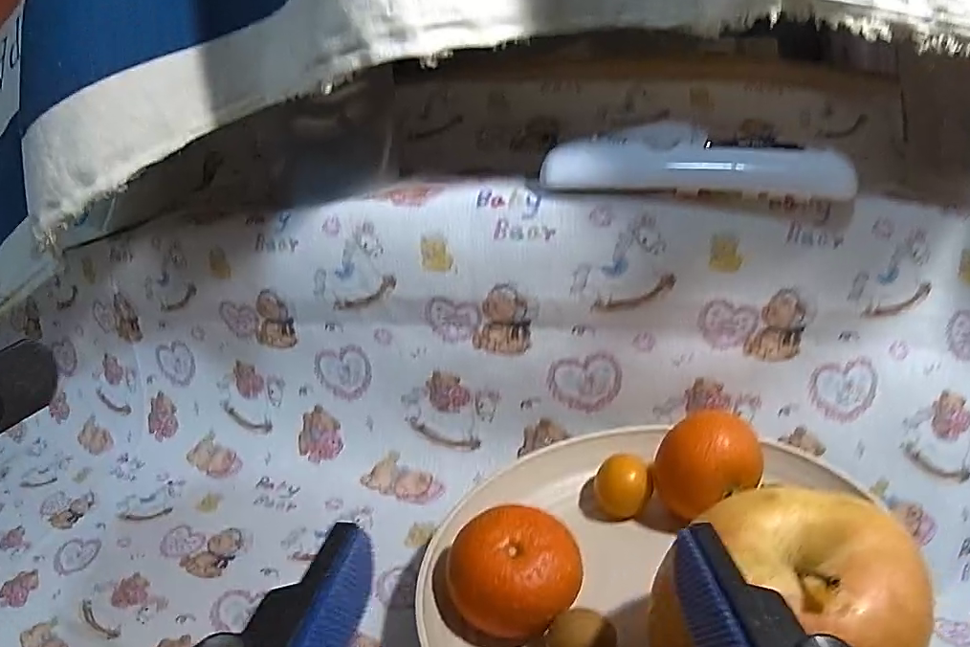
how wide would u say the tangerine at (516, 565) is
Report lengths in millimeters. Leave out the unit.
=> 50
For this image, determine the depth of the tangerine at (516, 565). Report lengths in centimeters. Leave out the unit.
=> 19.4
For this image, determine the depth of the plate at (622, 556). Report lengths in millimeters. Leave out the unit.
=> 242
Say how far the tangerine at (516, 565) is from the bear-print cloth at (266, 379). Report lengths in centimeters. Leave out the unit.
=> 21.2
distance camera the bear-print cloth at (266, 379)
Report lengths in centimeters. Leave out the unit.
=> 32.8
